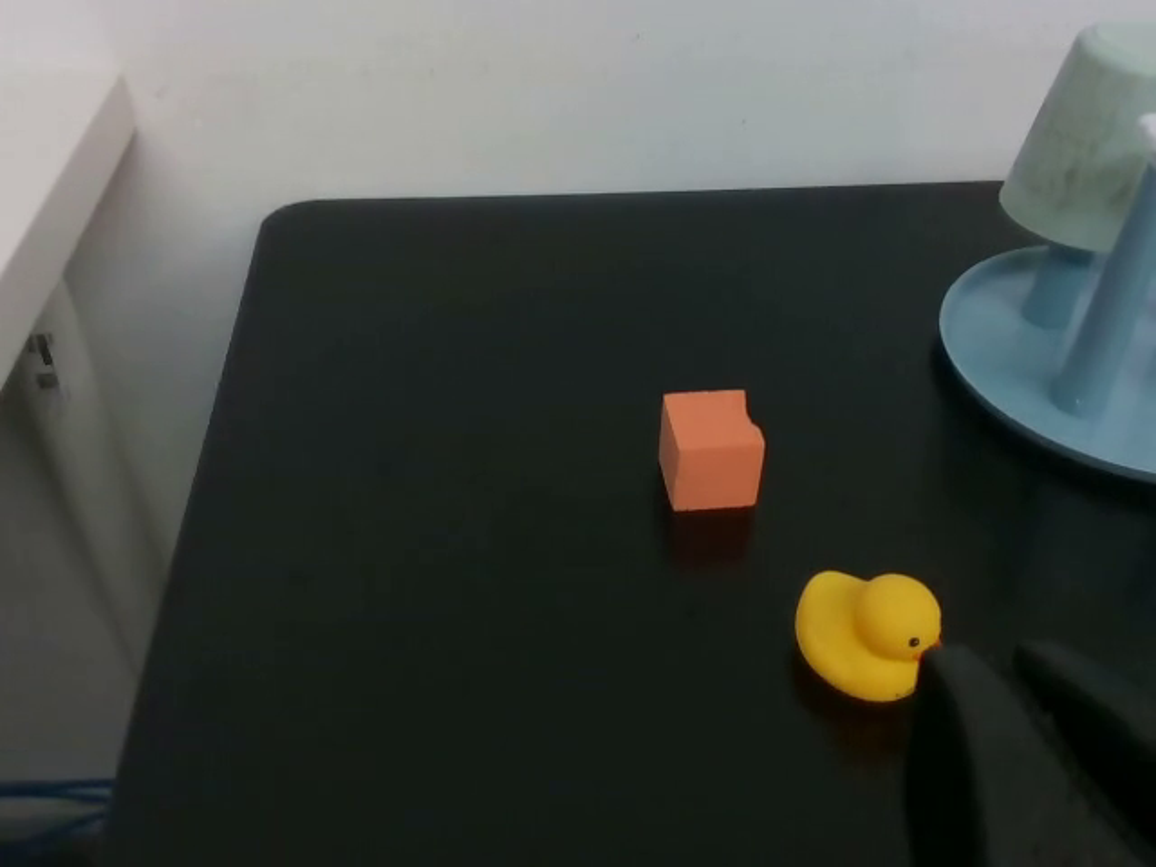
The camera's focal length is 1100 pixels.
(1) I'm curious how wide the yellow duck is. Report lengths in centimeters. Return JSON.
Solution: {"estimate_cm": 5.2}
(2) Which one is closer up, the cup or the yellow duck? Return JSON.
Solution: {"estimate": "yellow duck"}
